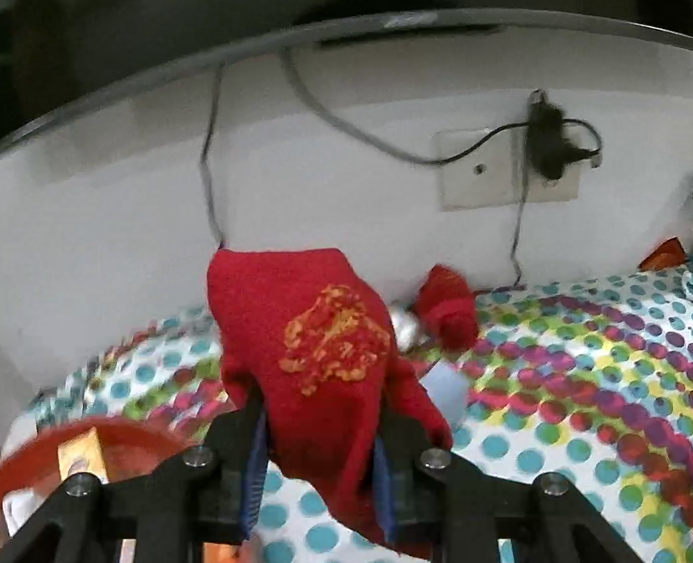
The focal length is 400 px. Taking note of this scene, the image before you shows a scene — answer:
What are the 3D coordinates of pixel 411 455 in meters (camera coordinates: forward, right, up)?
(0.079, 0.015, -0.037)

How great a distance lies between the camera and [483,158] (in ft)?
1.27

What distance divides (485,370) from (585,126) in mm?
291

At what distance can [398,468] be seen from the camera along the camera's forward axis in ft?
0.24

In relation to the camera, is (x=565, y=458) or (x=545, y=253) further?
(x=545, y=253)

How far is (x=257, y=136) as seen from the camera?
38.6cm

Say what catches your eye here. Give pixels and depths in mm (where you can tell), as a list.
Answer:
- dotted sheet (548, 379): 346 mm
- red sock (322, 346): 92 mm
- red basket (20, 475): 274 mm
- grey cable (204, 154)

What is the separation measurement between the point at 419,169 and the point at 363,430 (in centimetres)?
35.7

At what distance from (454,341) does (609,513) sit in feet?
0.77

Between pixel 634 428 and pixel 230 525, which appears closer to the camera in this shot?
pixel 230 525

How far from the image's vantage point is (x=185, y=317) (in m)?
0.48

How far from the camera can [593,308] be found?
0.41 metres

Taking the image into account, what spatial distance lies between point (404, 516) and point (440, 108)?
15.00 inches

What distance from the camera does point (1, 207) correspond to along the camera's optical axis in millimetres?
423

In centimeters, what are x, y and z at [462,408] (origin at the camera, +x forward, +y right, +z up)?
(31.3, 9.9, -10.7)

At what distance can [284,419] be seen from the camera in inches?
3.54

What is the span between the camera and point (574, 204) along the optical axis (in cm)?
41.3

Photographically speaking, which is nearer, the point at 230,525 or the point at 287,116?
the point at 230,525
